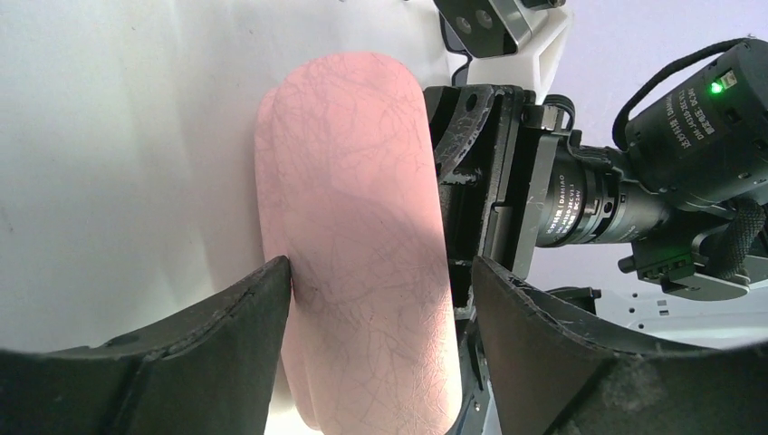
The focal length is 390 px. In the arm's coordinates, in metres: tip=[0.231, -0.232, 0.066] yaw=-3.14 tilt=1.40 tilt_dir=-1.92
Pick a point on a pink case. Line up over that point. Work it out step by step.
Pink case: at (350, 217)
Spot straight below the gripper: (381, 266)
Error right in the image ≈ -0.020 m
Error up in the image ≈ 0.014 m
Image right, in the arm's axes = (cos(yaw), sin(yaw)) = (cos(-3.14), sin(-3.14)) = (-1.000, -0.002)
Image up, in the arm's axes = (-sin(yaw), cos(yaw)) = (0.002, -1.000)
Move = error right × image right + error up × image up = -0.020 × (-1.000, -0.002) + 0.014 × (0.002, -1.000) = (0.020, -0.014) m
New position = tip + move = (0.231, -0.232) + (0.020, -0.014) = (0.251, -0.246) m
Distance to move = √(0.020² + (-0.014)²) = 0.024 m
Lined up to begin with (within 0.02 m)? 0.024 ≥ 0.02, so no
